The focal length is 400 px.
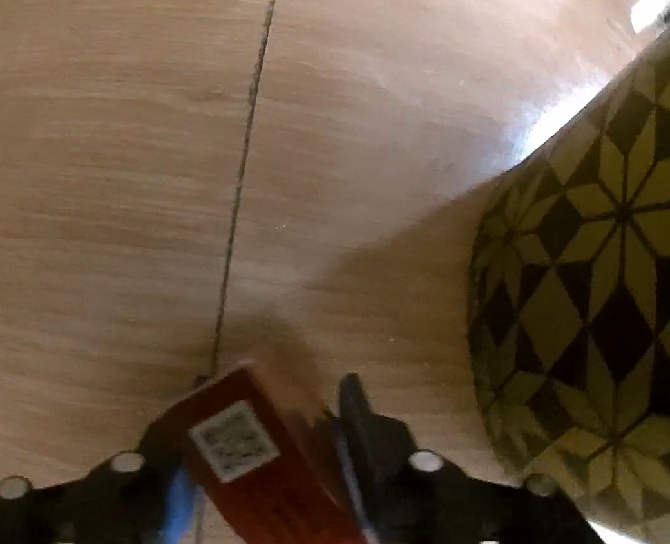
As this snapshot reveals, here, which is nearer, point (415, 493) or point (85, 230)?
point (415, 493)

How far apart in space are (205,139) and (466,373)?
138mm

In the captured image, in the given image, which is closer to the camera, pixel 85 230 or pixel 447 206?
pixel 85 230

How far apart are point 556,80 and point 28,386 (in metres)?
0.331

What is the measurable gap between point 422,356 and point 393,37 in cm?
15.9

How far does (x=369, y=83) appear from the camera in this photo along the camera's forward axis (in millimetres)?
168

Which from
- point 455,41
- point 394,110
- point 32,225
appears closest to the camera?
point 32,225

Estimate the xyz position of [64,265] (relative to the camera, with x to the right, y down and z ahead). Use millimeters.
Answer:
(-95, -3, 116)

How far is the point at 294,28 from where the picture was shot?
165mm

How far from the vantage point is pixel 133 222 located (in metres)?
0.126

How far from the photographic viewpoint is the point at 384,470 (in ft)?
0.263

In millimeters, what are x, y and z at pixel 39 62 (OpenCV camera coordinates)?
(-134, -104, 128)

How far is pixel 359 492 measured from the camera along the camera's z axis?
0.274ft

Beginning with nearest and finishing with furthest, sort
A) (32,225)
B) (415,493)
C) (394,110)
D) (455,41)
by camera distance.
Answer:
(415,493) → (32,225) → (394,110) → (455,41)

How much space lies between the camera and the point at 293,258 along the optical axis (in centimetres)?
14.0

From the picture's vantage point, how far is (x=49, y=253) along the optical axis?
0.115 meters

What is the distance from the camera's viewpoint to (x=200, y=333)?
0.124 meters

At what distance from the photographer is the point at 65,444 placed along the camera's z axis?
0.337 ft

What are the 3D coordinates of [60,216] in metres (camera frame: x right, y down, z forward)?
(-0.100, -0.022, 0.119)

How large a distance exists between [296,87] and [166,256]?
9.0cm

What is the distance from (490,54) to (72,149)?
0.227 m

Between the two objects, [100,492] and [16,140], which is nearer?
[100,492]

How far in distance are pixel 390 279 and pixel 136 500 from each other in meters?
0.113
